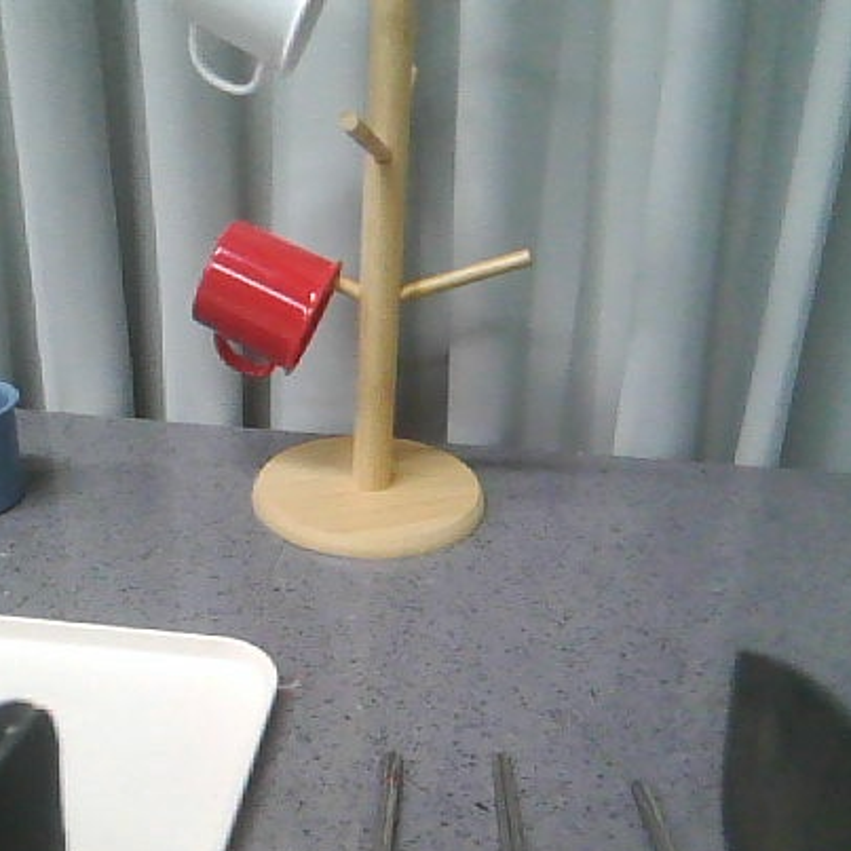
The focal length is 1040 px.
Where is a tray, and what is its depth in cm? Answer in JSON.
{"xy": [159, 712], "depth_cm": 47.8}
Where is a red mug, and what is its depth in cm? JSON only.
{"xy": [267, 290], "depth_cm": 59.6}
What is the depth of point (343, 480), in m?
0.671
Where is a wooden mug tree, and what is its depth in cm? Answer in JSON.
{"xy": [370, 495], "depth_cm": 65.6}
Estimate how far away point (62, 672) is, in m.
0.501
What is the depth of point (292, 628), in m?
0.545
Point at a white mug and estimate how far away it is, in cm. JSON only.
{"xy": [262, 41], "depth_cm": 53.0}
